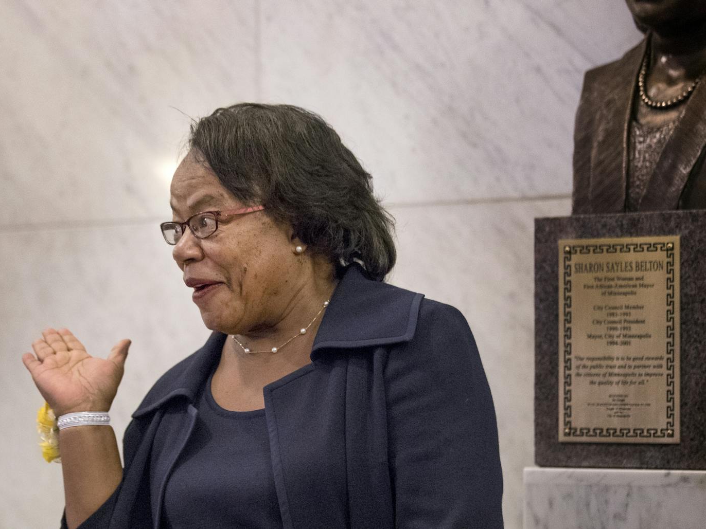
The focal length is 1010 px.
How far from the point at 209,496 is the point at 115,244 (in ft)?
7.70

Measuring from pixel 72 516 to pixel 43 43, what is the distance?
8.65ft

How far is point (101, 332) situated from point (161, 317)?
0.91 feet

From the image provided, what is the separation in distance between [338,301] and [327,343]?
151 millimetres

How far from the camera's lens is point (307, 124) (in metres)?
2.03

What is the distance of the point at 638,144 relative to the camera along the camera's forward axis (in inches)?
102

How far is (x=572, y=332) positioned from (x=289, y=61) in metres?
1.74

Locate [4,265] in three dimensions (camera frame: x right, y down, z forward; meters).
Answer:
(-1.43, 0.00, 4.16)

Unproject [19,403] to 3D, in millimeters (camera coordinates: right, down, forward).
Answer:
(-1336, 557, 4052)

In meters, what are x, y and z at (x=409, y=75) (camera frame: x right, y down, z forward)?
(0.20, -0.66, 3.54)

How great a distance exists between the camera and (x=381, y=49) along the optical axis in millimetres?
3588

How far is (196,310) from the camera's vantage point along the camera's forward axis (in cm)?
381

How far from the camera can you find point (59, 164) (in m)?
4.09

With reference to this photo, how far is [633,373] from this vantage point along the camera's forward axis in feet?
7.90

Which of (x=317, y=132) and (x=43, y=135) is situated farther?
(x=43, y=135)

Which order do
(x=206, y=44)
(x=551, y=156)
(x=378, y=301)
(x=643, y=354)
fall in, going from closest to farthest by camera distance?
1. (x=378, y=301)
2. (x=643, y=354)
3. (x=551, y=156)
4. (x=206, y=44)

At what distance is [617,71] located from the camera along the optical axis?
2769 millimetres

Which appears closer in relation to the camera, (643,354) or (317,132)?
(317,132)

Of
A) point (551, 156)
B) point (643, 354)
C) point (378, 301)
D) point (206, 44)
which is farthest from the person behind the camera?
point (206, 44)

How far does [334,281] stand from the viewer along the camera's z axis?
2.07 m

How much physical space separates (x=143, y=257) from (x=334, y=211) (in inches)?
81.9

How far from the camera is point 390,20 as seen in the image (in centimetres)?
358
